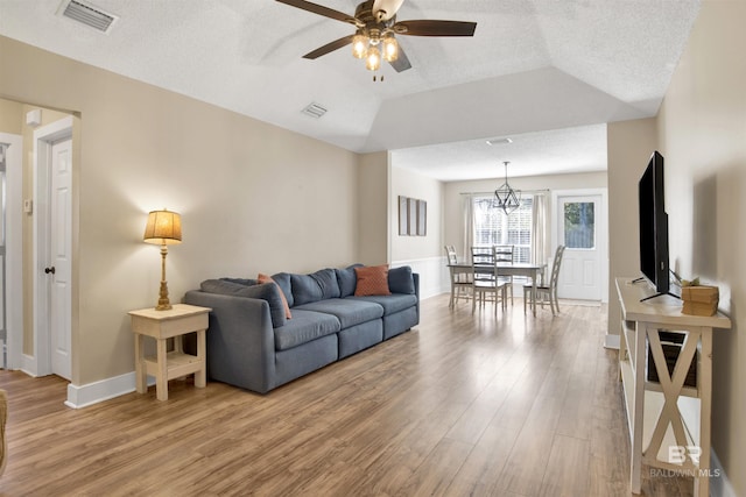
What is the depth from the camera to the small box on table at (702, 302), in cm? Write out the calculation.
Edge pixels: (681, 299), (719, 299)
True size across the view ≈ 16.7 cm
Size in pixels = 719 - 681 = 38 px
Focal length ≈ 410 px
Distance from the camera = focal length * true size / size in pixels = 410 * 16.7 / 38 = 180.2 cm
